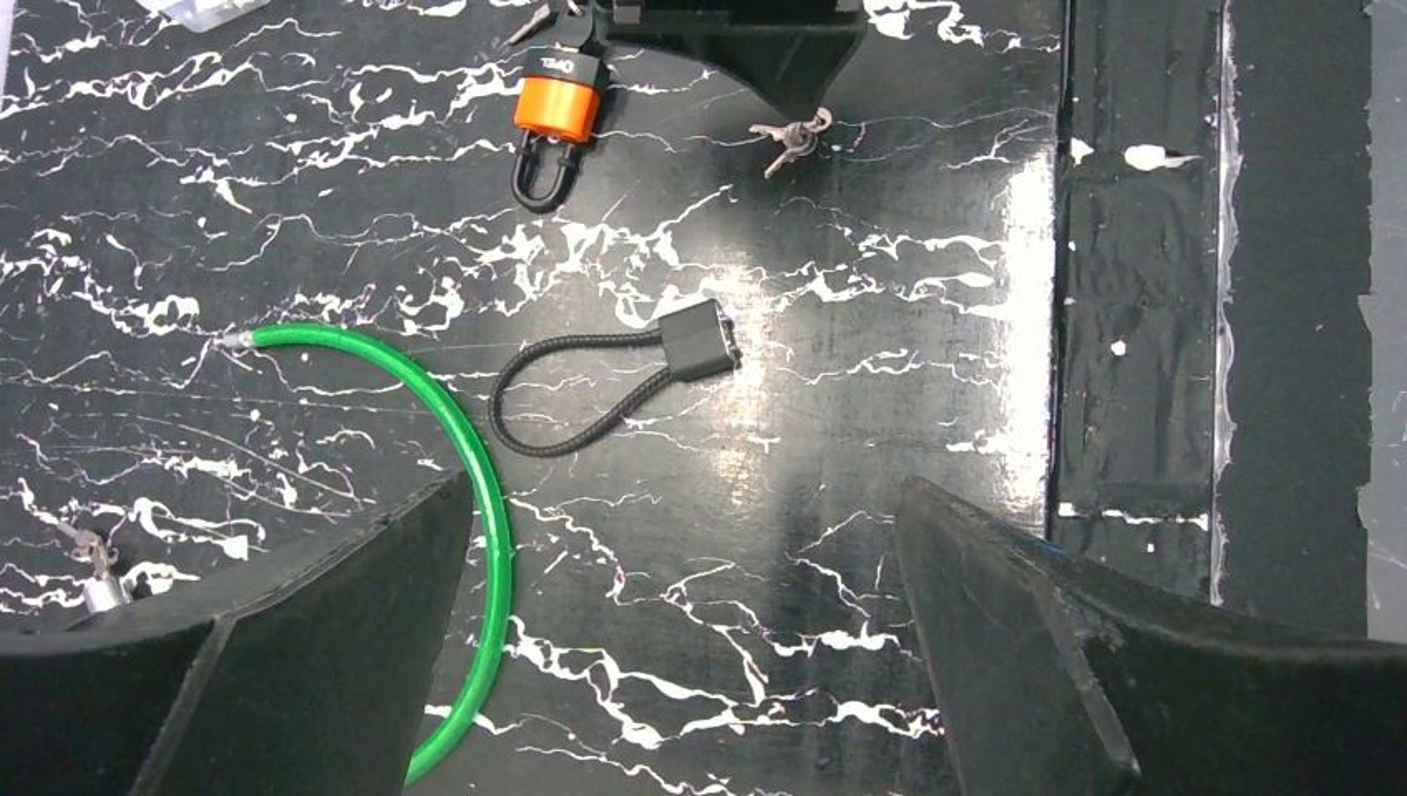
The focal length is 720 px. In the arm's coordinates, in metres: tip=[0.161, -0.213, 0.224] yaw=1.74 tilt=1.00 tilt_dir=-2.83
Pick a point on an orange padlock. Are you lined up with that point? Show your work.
Orange padlock: pixel (556, 105)
Going straight down, the gripper lands at: (780, 487)
Offset right in the picture ~ -0.113 m
Offset up in the picture ~ 0.202 m
Picture right, in the arm's axes = (cos(yaw), sin(yaw)) = (cos(1.74), sin(1.74)) = (-0.168, 0.986)
Picture up, in the arm's axes = (-sin(yaw), cos(yaw)) = (-0.986, -0.168)
Move = offset right * picture right + offset up * picture up = -0.113 * (-0.168, 0.986) + 0.202 * (-0.986, -0.168) = (-0.180, -0.145) m
Target = tip + move = (0.161, -0.213) + (-0.180, -0.145) = (-0.019, -0.358) m
Length of the move = sqrt((-0.180)**2 + (-0.145)**2) = 0.231 m
Lined up (within 0.02 m)? 0.231 >= 0.02, so no
